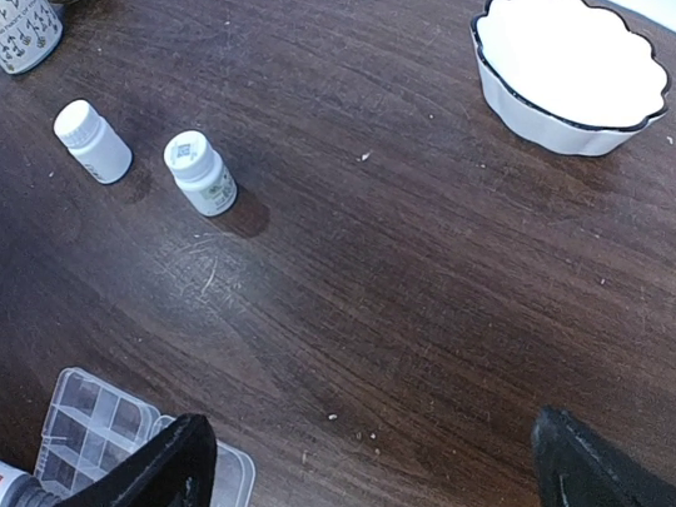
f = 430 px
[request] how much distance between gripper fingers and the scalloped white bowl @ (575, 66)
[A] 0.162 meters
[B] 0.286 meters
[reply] B
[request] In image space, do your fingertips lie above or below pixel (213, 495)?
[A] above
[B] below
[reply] A
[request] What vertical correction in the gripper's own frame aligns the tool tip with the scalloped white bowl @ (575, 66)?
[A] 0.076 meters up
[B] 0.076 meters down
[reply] A
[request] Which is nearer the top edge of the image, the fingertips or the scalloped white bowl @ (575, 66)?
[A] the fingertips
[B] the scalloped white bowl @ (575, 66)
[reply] B
